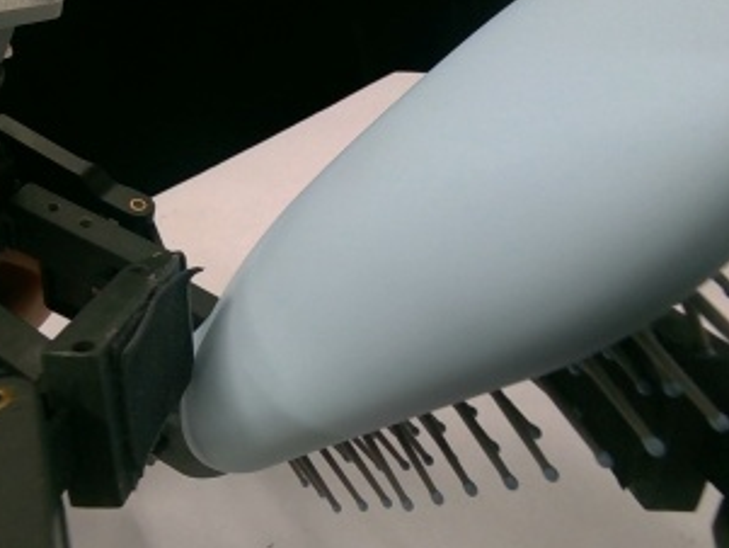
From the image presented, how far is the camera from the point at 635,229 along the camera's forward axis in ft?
0.193

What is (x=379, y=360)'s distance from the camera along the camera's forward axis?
7.7 centimetres

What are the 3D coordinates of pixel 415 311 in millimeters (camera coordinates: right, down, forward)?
(7, 5, 72)

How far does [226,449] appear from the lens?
4.01 inches

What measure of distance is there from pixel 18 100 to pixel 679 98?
44.54 inches

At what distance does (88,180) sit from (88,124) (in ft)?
3.332

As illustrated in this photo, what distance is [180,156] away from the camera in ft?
3.738

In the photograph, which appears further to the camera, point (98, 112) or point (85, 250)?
point (98, 112)

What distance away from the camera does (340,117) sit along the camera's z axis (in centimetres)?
53.1

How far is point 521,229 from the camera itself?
0.207ft

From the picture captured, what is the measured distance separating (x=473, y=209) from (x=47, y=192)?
12.7cm

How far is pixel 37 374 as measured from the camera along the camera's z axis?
4.11 inches

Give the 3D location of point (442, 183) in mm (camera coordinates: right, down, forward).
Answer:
(10, -12, 68)

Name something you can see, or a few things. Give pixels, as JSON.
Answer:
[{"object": "bristles", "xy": [488, 454]}]

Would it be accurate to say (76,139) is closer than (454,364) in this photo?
No

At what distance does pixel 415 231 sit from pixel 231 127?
1202mm

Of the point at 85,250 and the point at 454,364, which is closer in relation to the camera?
the point at 454,364

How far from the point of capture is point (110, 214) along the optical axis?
14.8 cm
